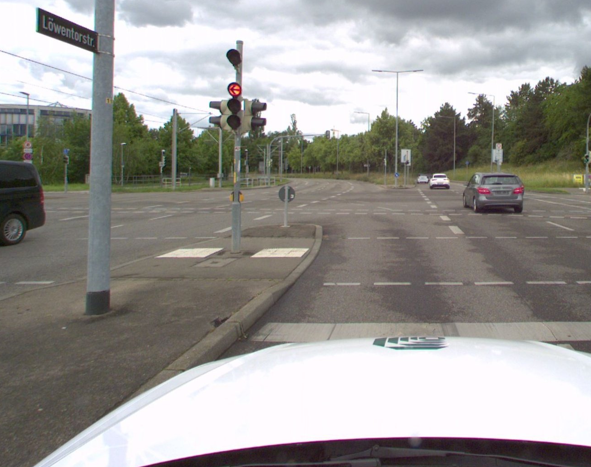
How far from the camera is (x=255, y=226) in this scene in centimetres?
1201

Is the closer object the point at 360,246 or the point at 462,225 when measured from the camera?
the point at 360,246

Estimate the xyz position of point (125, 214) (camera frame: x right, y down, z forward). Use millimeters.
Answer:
(-6185, -832, 19011)

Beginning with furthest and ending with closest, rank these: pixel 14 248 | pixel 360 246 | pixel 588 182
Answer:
pixel 588 182 → pixel 14 248 → pixel 360 246

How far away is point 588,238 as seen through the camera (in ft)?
28.5

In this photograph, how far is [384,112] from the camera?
60.2 metres

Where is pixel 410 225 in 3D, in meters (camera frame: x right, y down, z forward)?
(3.26, -0.18, 12.15)

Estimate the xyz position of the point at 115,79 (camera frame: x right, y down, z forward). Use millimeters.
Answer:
(-1769, -1565, 4899)

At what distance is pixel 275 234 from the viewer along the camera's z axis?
11.0 m

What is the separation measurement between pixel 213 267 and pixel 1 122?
86555mm

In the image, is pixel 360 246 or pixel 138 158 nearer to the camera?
pixel 360 246

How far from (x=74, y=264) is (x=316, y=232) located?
15.3ft

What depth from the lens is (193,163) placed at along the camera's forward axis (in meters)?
76.5

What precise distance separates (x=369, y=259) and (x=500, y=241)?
10.3 ft

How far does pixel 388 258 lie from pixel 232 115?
380 centimetres

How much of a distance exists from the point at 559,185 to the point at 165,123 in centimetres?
6038

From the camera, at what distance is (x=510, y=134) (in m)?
70.8

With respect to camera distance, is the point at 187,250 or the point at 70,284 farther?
the point at 187,250

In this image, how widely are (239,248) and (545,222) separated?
8640 mm

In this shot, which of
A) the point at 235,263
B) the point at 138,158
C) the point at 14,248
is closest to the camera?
the point at 235,263

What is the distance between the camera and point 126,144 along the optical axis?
2254 inches

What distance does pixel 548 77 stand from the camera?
2352 inches

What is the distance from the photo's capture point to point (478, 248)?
8.16 m
